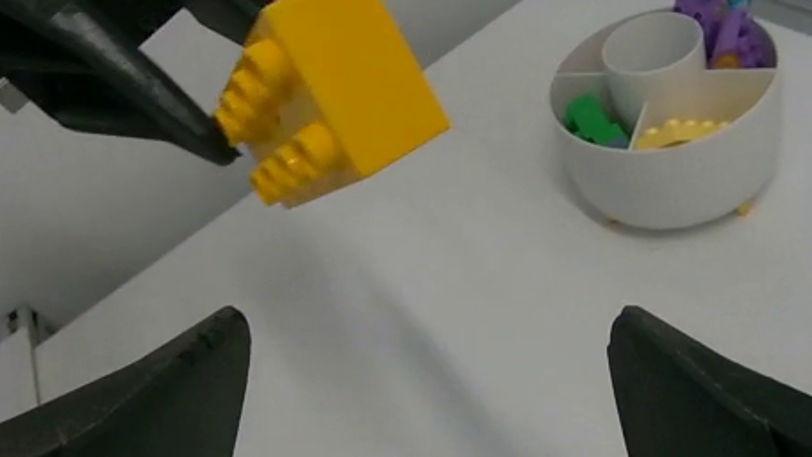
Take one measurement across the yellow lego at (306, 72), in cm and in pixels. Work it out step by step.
Real span ≈ 3.0 cm
Edges: (271, 6), (363, 177)
Span in the image = √((363 - 271)² + (177 - 6)²) = 194 px
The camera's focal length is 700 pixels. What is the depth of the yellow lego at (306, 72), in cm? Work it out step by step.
Distance = focal length × real span / span in the image = 700 × 3.0 / 194 = 10.8 cm
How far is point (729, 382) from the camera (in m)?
0.099
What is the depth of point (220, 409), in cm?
12.7
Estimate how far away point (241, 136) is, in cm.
15.1
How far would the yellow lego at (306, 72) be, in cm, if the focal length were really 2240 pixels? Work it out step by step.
Distance = focal length × real span / span in the image = 2240 × 3.0 / 194 = 34.6 cm
